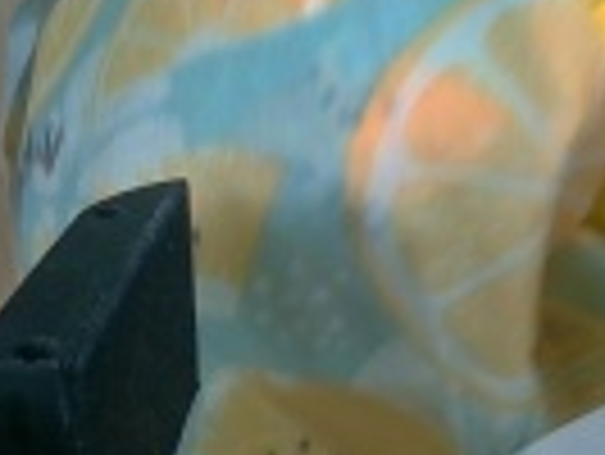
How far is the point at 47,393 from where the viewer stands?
70 mm

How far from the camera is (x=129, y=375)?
8.3cm

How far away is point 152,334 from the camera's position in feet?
0.29

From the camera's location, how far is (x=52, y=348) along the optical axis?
0.239ft

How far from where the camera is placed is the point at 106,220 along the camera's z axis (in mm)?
94
